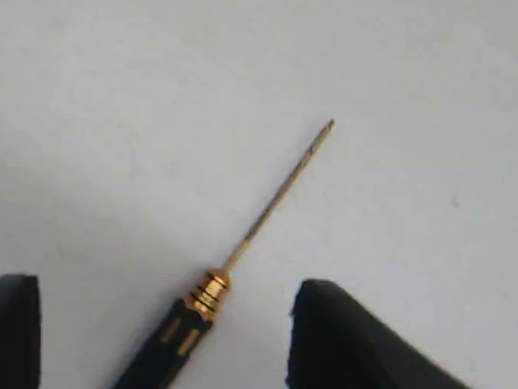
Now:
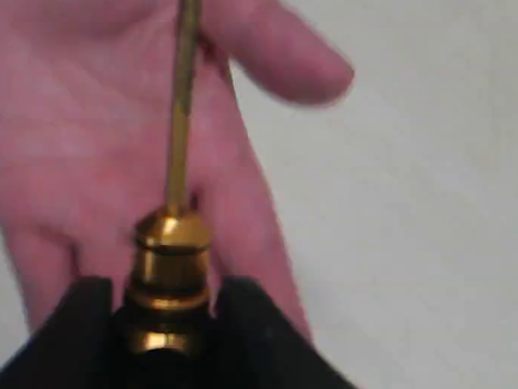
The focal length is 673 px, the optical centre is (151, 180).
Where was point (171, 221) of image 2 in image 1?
moved
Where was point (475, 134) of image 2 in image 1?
out of view
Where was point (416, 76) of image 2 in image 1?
out of view
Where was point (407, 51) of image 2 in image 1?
out of view
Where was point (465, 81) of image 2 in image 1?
out of view
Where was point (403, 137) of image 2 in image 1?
out of view
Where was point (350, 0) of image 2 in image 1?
out of view
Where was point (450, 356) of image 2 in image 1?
[392, 67]
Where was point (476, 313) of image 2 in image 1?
[420, 14]
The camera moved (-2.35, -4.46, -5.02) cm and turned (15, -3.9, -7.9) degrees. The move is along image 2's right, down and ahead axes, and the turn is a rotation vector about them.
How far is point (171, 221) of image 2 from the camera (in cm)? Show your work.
Same point in image 1: it moved, so can't triangulate
Depth by eye ≈ 10.5 cm
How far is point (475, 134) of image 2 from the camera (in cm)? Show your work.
Same point in image 1: out of view, so can't triangulate
Depth by eye ≈ 37.4 cm
